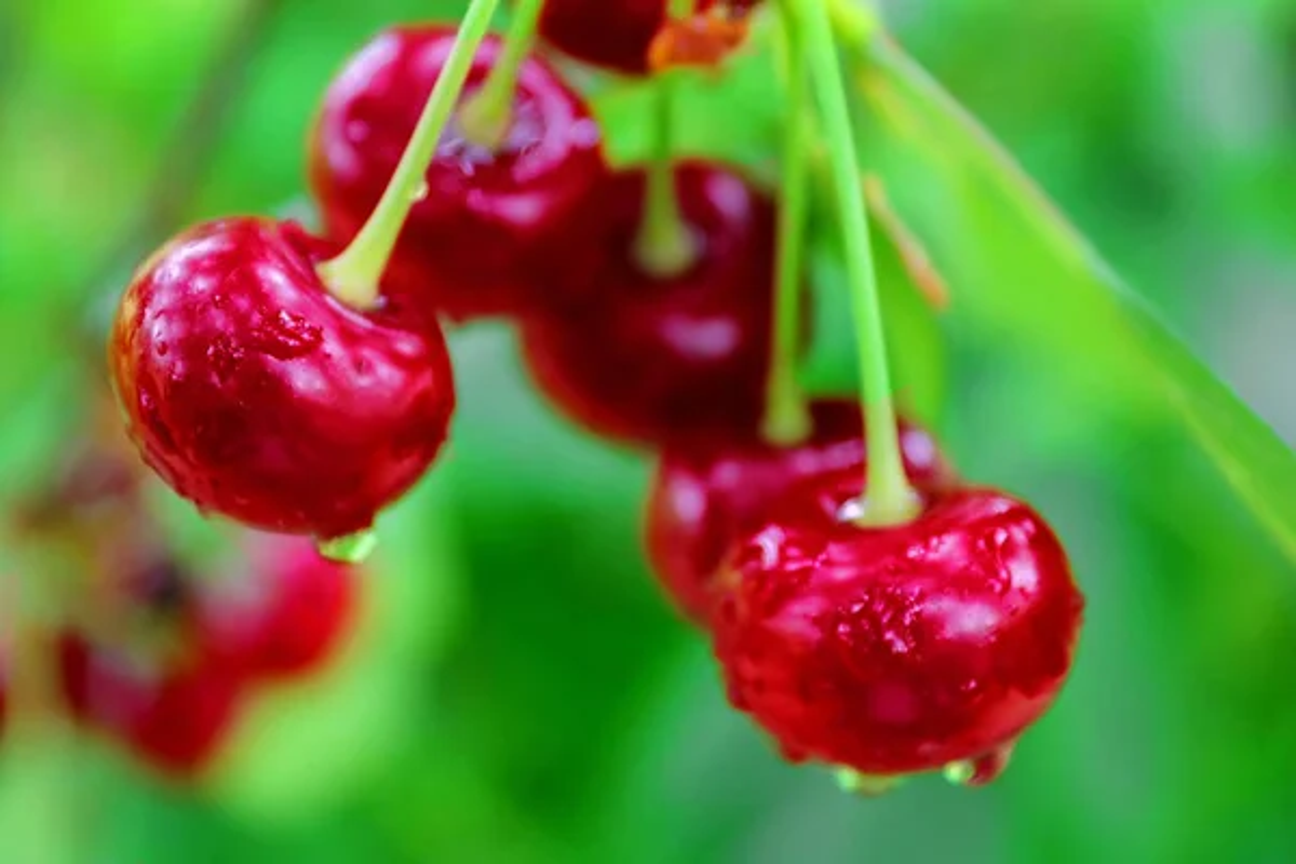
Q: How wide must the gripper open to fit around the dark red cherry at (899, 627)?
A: roughly 2.1 cm
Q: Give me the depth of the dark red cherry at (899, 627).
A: roughly 16.7 cm
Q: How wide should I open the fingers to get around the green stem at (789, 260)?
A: roughly 0.2 cm
